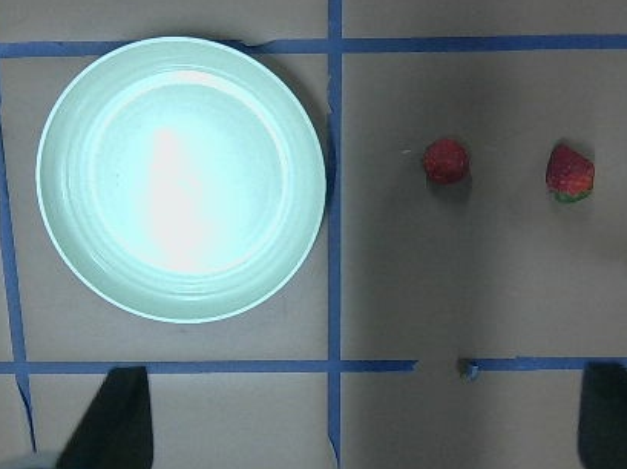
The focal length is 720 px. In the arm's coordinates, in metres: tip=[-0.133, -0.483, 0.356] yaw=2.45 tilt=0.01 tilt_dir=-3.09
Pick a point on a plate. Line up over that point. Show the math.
Plate: at (181, 181)
Where the gripper would land: (336, 167)
Gap right in the picture ≈ -0.109 m
Gap up in the picture ≈ -0.007 m
Picture right, in the arm's axes = (cos(yaw), sin(yaw)) = (cos(2.45), sin(2.45)) = (-0.770, 0.638)
Picture up, in the arm's axes = (-sin(yaw), cos(yaw)) = (-0.638, -0.770)
Move = gap right × picture right + gap up × picture up = -0.109 × (-0.770, 0.638) + (-0.007) × (-0.638, -0.770) = (0.088, -0.064) m
Goal = tip + move = (-0.133, -0.483) + (0.088, -0.064) = (-0.045, -0.547) m
Distance to move = √(0.088² + (-0.064)²) = 0.109 m
Lined up to begin with (within 0.02 m)? 0.109 ≥ 0.02, so no
